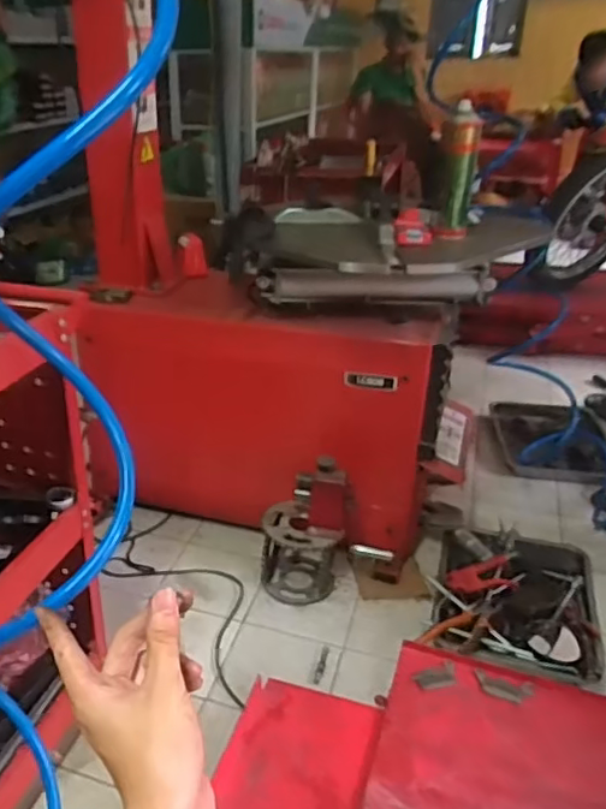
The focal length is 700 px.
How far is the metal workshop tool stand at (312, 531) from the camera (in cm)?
142.8
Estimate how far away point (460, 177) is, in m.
1.139
